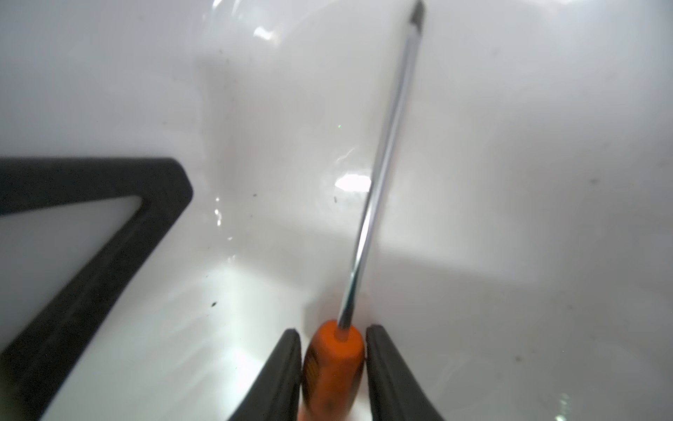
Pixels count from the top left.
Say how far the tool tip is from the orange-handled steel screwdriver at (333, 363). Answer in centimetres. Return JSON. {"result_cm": 0.7}
